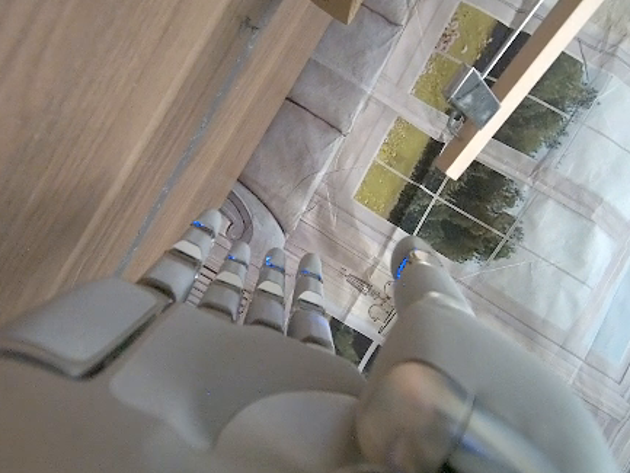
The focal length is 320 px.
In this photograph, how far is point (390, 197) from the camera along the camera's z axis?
59.0cm

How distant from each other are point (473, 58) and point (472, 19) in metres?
0.06

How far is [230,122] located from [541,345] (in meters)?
0.60

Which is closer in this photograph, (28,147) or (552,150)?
(28,147)

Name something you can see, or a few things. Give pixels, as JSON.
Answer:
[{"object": "hanger bar", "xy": [528, 67]}]

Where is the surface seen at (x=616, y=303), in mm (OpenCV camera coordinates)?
(507, 107, 593)

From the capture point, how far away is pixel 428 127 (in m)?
0.59

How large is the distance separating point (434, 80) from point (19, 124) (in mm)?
597

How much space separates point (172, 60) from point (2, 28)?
10.5 cm

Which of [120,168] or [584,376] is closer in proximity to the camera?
[120,168]

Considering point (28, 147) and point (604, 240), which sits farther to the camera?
point (604, 240)

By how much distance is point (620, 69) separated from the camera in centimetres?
55.7

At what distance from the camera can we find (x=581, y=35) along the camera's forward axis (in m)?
0.56

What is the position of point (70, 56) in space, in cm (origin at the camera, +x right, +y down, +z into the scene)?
(-10.1, -6.8, 12.7)

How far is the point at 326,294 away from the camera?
0.60 meters

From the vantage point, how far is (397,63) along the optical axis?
1.908 feet

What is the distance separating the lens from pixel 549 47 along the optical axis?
32.0cm

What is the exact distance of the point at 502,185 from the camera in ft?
1.89
